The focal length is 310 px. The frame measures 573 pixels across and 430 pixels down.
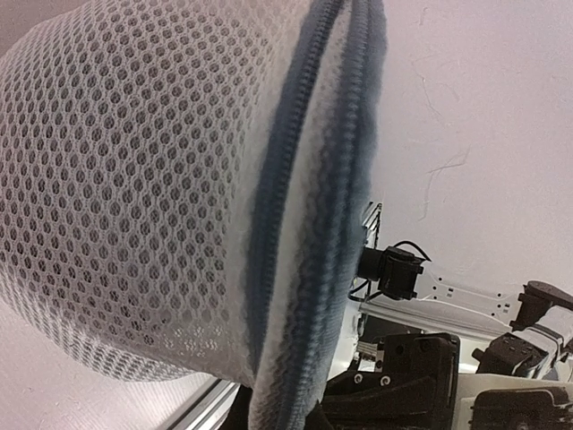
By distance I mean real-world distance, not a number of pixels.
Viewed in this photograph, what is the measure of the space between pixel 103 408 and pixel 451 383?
0.747 feet

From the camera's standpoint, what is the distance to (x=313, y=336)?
0.065m

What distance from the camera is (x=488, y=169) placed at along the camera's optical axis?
55.5 centimetres

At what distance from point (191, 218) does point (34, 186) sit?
2.54 inches

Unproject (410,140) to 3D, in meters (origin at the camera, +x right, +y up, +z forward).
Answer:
(0.291, 0.156, 0.625)

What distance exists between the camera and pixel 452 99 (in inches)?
21.52

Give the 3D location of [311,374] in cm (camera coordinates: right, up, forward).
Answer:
(0.8, -3.9, 6.6)

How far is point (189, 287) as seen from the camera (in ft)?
0.308

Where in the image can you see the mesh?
[134, 179]

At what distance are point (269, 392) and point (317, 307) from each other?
0.025 m

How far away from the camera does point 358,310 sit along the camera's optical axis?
0.814 metres

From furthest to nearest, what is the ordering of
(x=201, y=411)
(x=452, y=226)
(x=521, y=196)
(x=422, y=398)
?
(x=452, y=226)
(x=521, y=196)
(x=201, y=411)
(x=422, y=398)

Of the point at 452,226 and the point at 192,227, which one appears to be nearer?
the point at 192,227

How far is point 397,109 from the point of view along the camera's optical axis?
615mm

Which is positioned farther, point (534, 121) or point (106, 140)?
point (534, 121)

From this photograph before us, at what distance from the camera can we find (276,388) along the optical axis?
2.55 inches

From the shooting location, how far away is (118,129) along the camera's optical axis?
89mm

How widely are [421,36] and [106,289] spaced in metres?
0.693

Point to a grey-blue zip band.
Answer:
(305, 224)
